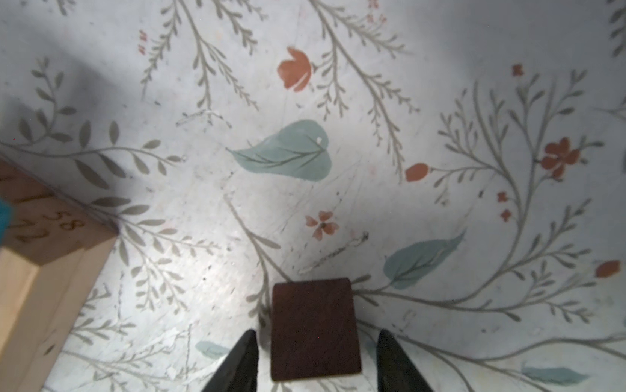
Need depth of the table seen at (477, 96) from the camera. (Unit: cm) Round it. That's 8 cm.
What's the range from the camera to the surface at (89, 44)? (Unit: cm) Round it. The surface at (89, 44) sits about 8 cm away.
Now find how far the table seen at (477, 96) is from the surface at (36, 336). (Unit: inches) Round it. 6 in or so.
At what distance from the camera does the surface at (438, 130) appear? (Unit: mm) The surface at (438, 130) sits about 87 mm away.
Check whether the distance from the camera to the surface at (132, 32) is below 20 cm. Yes
